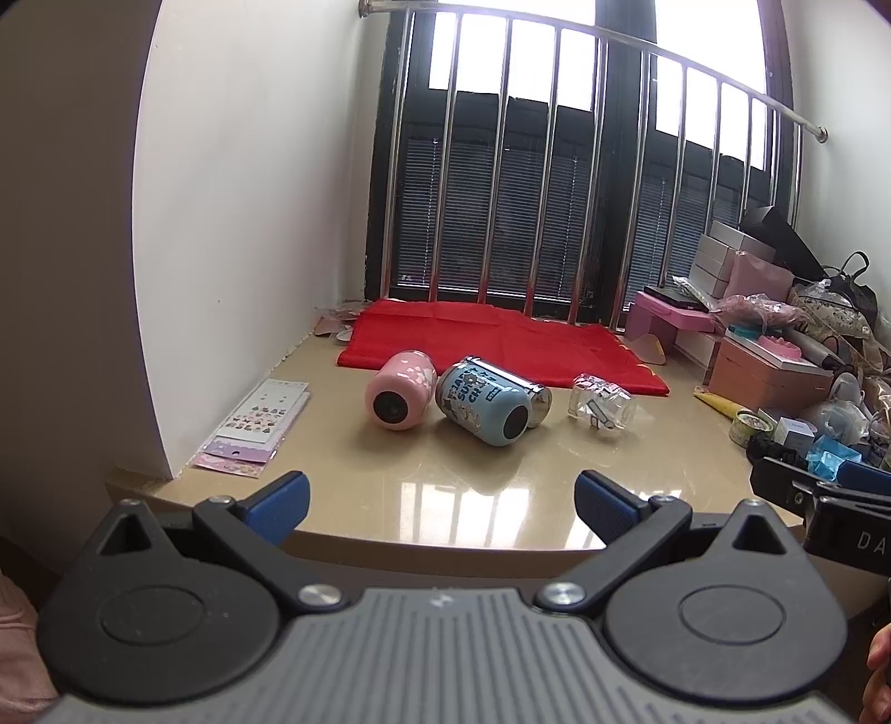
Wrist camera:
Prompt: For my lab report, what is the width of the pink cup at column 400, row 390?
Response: about 75 millimetres

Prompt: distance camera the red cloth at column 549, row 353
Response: about 842 millimetres

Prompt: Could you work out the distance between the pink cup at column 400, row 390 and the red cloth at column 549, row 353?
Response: about 428 millimetres

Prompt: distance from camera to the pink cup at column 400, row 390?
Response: about 517 millimetres

